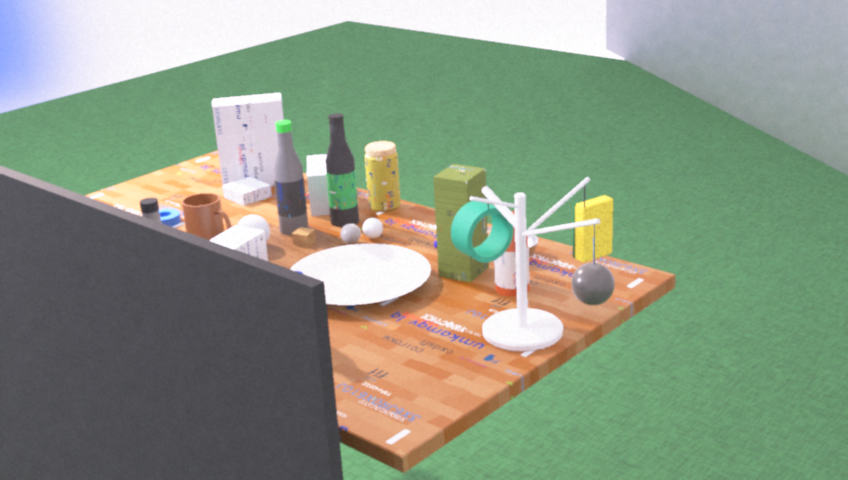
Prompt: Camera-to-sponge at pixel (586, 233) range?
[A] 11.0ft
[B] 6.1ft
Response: [B]

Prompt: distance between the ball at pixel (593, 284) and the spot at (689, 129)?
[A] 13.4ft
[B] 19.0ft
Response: [A]

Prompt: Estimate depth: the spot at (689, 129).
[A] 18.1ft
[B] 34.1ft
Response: [A]

